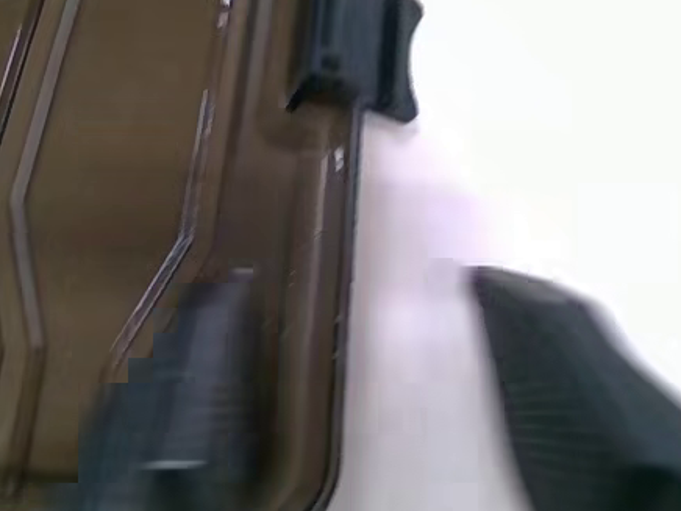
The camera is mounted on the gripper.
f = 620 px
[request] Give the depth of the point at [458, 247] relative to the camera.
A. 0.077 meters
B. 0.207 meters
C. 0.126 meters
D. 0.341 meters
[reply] C. 0.126 meters
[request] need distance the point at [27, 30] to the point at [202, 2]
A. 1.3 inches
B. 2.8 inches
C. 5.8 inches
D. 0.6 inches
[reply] A. 1.3 inches
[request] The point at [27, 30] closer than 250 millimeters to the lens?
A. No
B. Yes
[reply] B. Yes
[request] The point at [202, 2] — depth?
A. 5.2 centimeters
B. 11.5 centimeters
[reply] B. 11.5 centimeters
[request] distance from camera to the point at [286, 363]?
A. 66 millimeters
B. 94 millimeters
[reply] B. 94 millimeters
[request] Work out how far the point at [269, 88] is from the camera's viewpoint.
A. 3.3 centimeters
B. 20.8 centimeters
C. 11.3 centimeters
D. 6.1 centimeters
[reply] C. 11.3 centimeters
